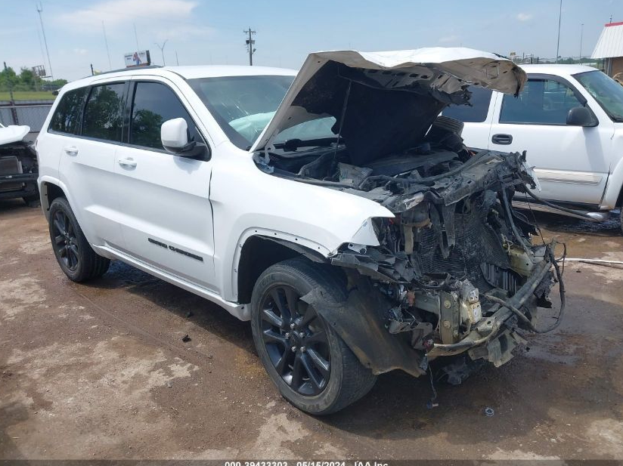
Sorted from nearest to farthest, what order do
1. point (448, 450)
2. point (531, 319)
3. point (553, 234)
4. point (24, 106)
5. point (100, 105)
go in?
1. point (448, 450)
2. point (531, 319)
3. point (100, 105)
4. point (553, 234)
5. point (24, 106)

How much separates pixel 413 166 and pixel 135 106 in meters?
2.35

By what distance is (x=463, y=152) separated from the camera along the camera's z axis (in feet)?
14.1

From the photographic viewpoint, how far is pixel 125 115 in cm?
462

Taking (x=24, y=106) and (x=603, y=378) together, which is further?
(x=24, y=106)

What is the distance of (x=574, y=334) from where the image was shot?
4309 millimetres

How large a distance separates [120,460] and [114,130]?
110 inches

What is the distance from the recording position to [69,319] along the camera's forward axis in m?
4.95

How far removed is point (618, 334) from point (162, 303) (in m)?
3.86

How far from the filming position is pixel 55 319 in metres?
4.97

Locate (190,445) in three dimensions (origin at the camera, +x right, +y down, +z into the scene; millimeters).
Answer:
(-681, 1204, 3131)

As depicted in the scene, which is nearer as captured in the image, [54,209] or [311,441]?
[311,441]

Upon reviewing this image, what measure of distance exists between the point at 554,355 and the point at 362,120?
2181 mm

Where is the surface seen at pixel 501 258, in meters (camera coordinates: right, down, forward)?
(1.31, 0.18, 3.82)

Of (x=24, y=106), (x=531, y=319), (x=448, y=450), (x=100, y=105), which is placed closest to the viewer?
(x=448, y=450)

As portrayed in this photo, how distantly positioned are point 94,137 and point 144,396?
2471 millimetres

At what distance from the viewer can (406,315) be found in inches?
121

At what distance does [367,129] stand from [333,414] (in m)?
1.90

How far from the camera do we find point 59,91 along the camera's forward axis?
5.79 m

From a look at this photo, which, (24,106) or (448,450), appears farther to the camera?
(24,106)

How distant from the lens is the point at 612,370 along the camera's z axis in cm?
376

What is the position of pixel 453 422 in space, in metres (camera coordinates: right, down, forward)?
(0.83, 1.12, 3.26)

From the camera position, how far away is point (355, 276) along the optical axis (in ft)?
10.0
